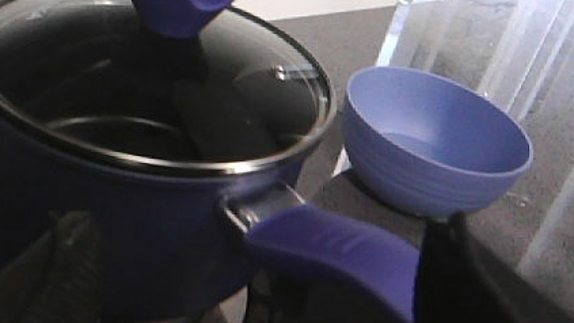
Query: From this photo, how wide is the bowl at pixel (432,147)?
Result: 126 millimetres
